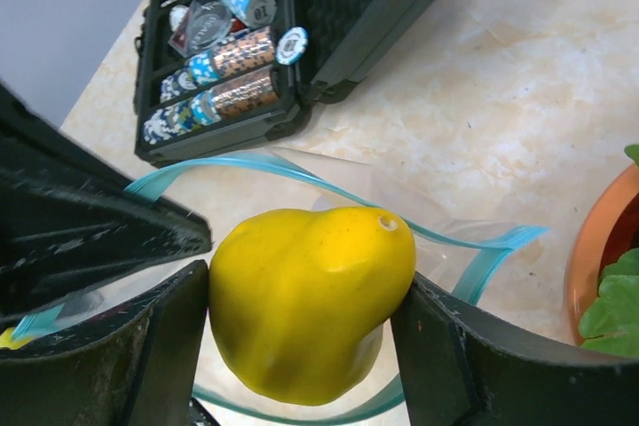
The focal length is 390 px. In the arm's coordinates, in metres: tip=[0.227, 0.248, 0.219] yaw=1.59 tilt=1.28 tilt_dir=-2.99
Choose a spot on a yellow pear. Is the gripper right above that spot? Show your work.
Yellow pear: at (309, 294)
Spot straight below the gripper: (298, 268)
Gap right in the image ≈ 0.018 m
Gap up in the image ≈ -0.016 m
Image right, in the arm's axes = (cos(yaw), sin(yaw)) = (cos(1.59), sin(1.59)) = (-0.019, 1.000)
Image up, in the arm's axes = (-sin(yaw), cos(yaw)) = (-1.000, -0.019)
Move = gap right · image right + gap up · image up = 0.018 · (-0.019, 1.000) + (-0.016) · (-1.000, -0.019) = (0.016, 0.018) m
Target = tip + move = (0.227, 0.248) + (0.016, 0.018) = (0.243, 0.266) m
Distance to move = √(0.016² + 0.018²) = 0.024 m
Lined up (within 0.02 m)? 0.024 ≥ 0.02, so no
